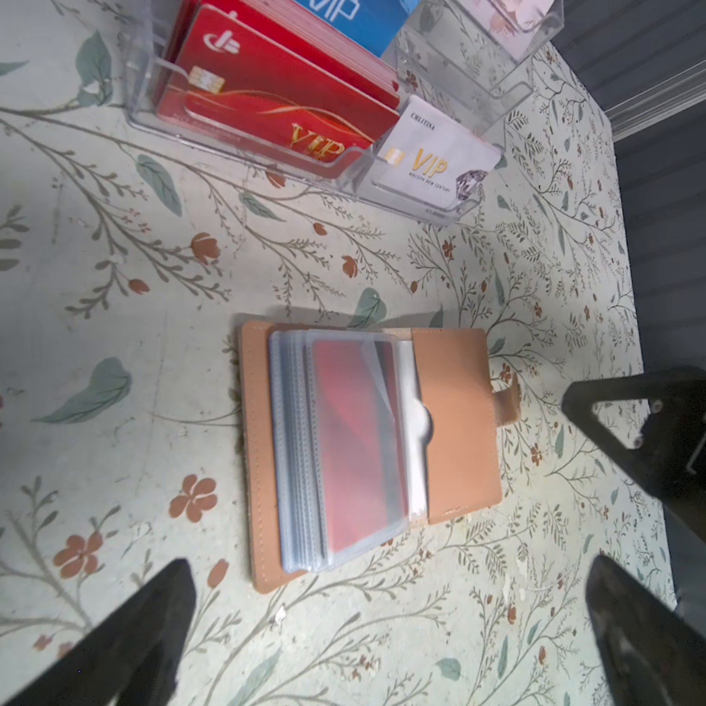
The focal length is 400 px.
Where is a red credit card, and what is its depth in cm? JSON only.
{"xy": [252, 86], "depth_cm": 14.8}
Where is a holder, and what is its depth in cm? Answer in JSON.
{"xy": [217, 138], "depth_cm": 16.9}
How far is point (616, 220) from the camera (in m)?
0.605
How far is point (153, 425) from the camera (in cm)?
14.5
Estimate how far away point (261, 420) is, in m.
0.168
